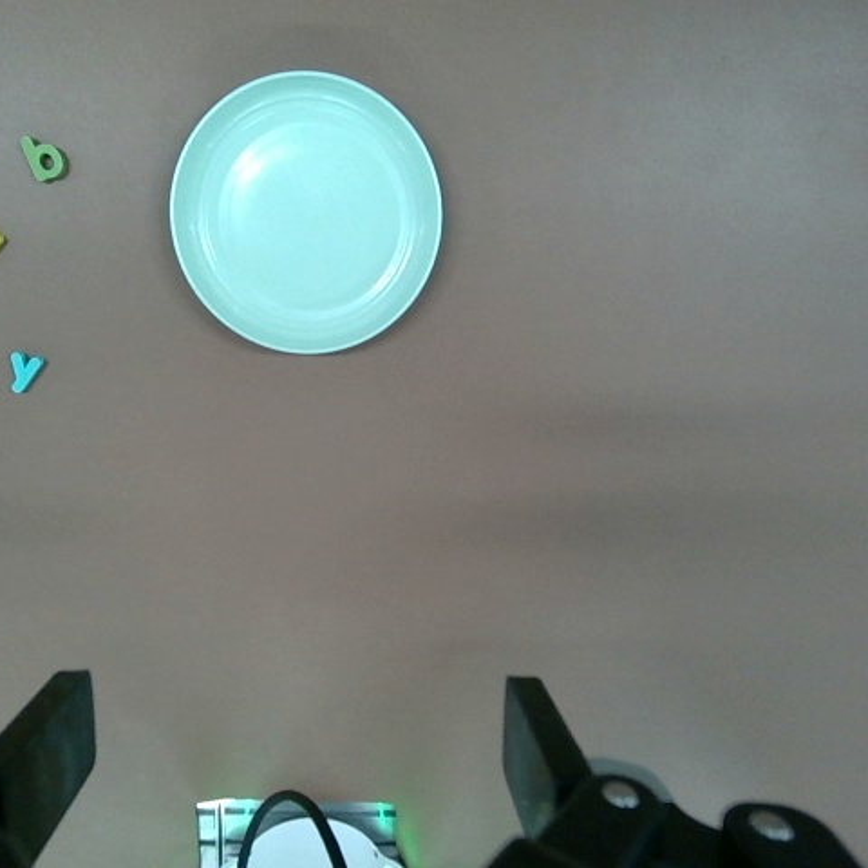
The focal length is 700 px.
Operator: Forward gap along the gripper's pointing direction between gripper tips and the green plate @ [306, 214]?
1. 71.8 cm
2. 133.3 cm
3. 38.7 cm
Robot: 3
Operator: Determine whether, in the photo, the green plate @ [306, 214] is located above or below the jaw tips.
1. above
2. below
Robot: 1
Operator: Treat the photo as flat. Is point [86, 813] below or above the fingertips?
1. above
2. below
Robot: 2
